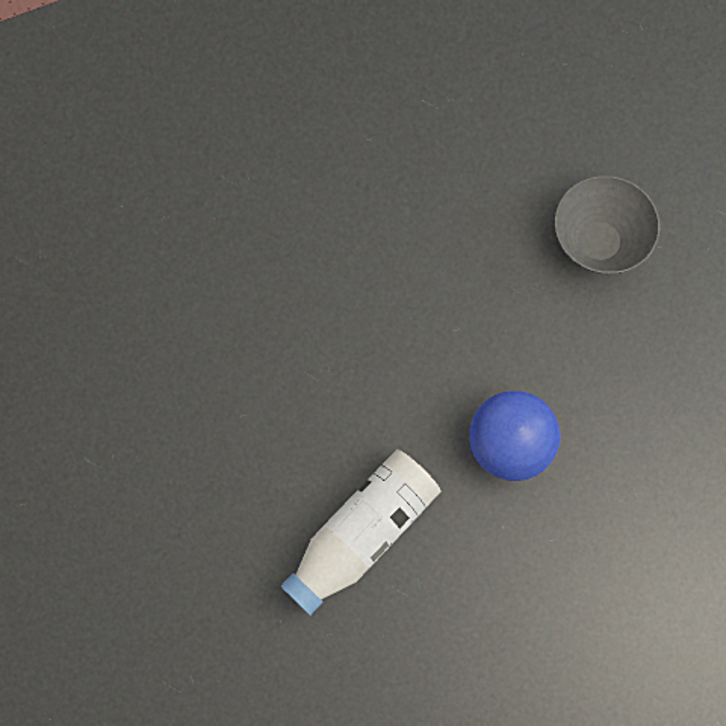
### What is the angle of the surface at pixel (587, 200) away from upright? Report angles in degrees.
36

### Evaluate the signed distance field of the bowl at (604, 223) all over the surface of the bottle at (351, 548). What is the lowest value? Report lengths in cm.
20.0

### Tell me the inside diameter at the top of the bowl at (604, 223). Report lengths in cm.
7.9

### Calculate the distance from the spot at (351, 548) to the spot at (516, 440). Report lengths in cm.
14.0

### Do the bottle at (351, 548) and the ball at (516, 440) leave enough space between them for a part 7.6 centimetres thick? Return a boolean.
False

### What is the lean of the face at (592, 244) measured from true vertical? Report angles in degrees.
89

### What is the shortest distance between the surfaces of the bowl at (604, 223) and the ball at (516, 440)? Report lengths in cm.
10.9

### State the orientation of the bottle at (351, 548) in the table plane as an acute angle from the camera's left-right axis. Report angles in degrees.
46

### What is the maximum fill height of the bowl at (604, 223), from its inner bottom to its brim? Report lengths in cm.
3.4

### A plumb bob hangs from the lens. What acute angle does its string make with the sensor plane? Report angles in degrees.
74

